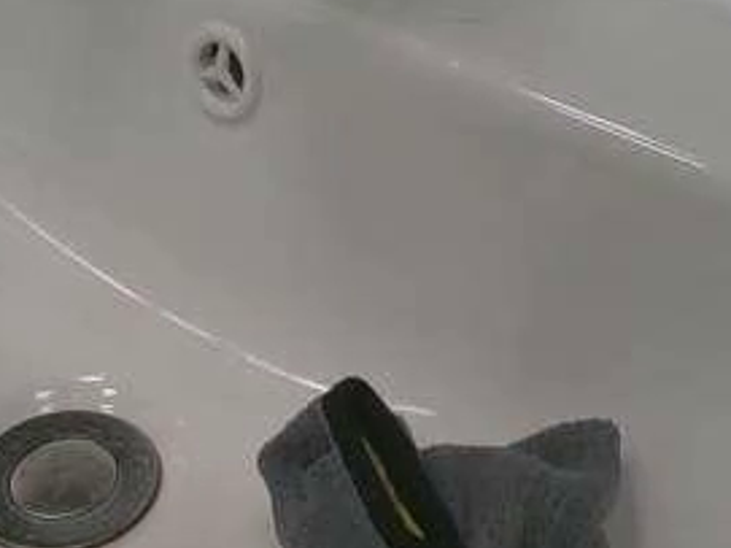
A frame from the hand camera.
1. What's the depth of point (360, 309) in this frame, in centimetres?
The camera is 32 centimetres from point (360, 309).
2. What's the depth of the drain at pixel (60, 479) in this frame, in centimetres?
The camera is 33 centimetres from the drain at pixel (60, 479).
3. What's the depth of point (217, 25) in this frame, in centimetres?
The camera is 33 centimetres from point (217, 25).
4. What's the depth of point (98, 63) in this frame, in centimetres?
The camera is 36 centimetres from point (98, 63).
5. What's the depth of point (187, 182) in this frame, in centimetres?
The camera is 35 centimetres from point (187, 182).
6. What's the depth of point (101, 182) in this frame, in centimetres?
The camera is 37 centimetres from point (101, 182).
